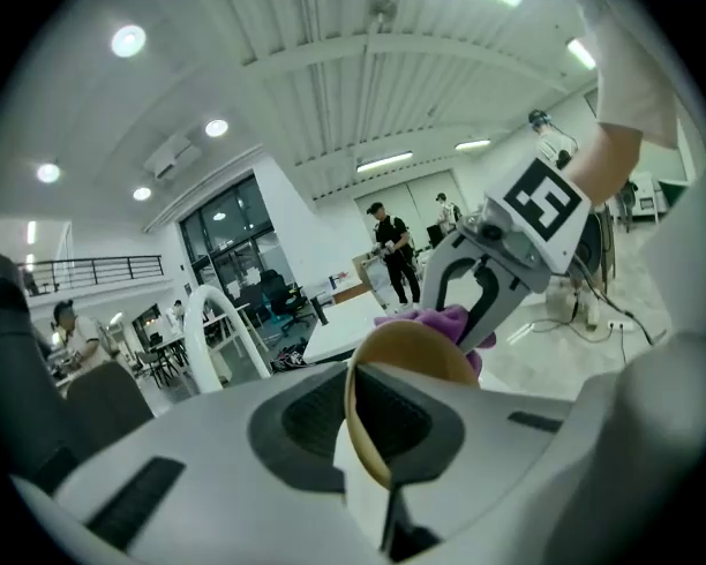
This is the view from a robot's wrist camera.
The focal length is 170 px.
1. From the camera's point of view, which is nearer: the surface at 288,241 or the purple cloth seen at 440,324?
the purple cloth seen at 440,324
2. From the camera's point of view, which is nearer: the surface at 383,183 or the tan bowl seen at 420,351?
the tan bowl seen at 420,351
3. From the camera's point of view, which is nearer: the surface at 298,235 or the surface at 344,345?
the surface at 344,345
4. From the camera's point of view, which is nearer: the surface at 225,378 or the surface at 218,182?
the surface at 225,378
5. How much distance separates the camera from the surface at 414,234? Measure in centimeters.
431 cm
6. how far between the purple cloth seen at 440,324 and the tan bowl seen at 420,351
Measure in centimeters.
3 cm
